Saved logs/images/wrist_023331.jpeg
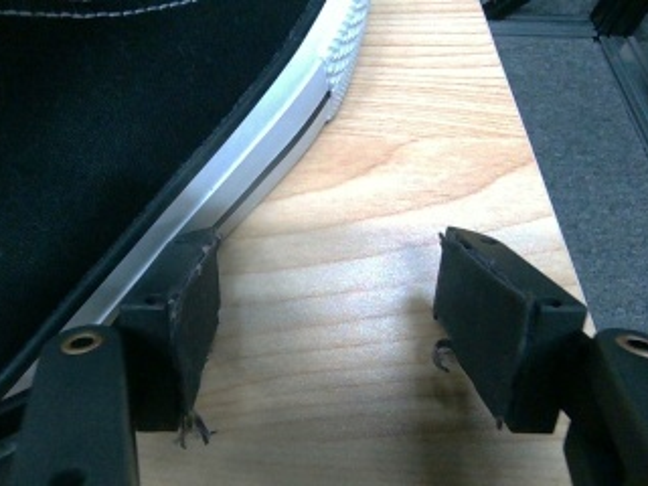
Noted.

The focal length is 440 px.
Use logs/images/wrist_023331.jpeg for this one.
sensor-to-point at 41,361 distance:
57 mm
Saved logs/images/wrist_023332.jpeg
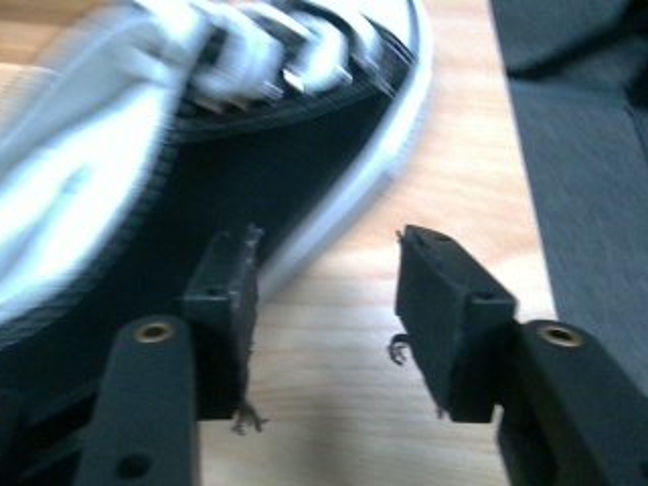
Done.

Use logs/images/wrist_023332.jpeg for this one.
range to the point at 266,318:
150 mm
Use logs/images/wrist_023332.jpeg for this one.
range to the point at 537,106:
1202 mm
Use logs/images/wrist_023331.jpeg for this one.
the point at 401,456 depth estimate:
96 mm
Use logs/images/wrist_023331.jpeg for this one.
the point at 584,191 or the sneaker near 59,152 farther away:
The point at 584,191
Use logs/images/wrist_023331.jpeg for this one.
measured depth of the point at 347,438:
97 mm
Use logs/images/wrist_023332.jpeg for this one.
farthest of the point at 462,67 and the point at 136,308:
The point at 462,67
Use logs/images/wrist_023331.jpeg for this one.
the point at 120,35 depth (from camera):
76 mm
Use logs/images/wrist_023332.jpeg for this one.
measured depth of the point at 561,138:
1141 mm
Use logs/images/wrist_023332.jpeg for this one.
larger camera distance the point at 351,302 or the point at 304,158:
The point at 351,302
